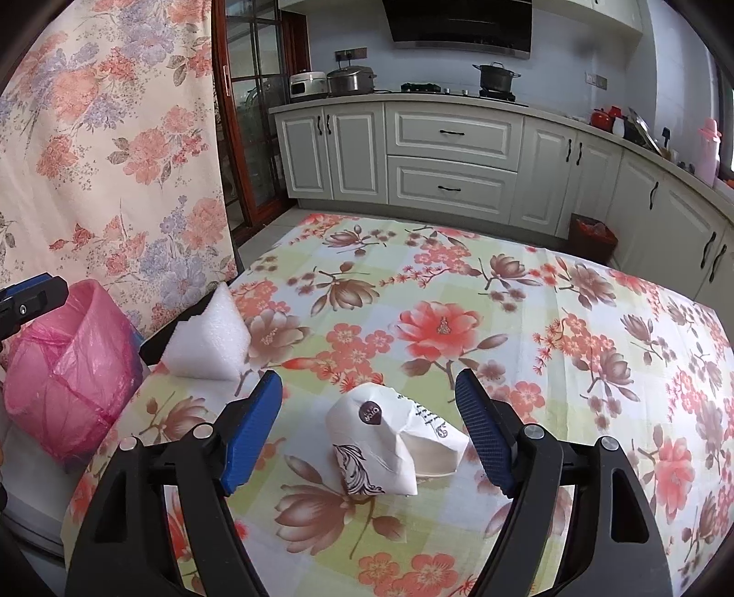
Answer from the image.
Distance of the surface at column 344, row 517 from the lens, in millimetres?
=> 141 mm, roughly.
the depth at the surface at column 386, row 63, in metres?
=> I'd estimate 1.446 m.
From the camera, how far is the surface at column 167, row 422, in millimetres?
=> It's roughly 190 mm from the lens.
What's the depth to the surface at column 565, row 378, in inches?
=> It's roughly 7.7 in from the lens.
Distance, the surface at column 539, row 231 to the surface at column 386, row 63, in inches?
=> Around 60.1 in, point to point.
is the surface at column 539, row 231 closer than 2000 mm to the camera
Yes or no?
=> Yes.
